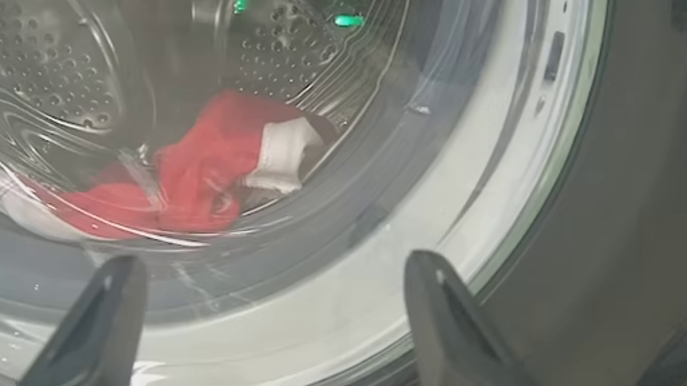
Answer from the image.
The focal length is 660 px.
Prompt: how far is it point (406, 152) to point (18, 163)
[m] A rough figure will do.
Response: 0.21 meters

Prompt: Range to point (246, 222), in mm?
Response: 361 millimeters

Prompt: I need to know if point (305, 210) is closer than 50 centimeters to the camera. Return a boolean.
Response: true

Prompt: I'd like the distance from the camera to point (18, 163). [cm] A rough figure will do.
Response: 34 centimeters

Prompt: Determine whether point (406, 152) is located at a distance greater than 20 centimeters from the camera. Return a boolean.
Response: true

